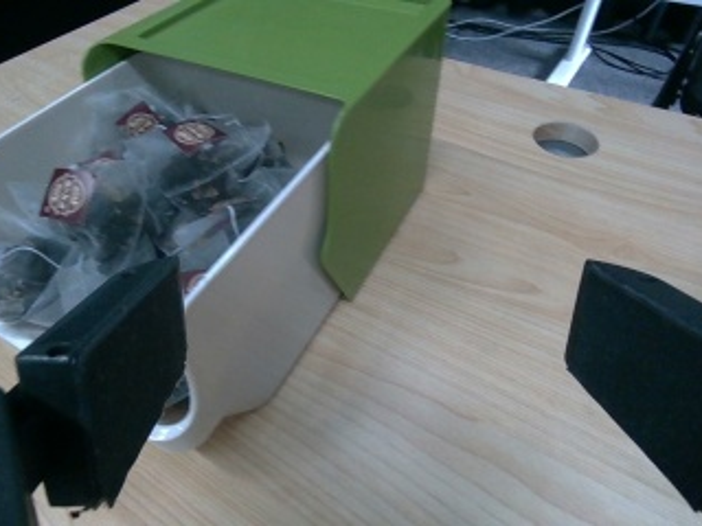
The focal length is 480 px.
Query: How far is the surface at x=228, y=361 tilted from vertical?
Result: 1°
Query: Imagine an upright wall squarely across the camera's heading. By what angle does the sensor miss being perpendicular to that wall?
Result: 42°
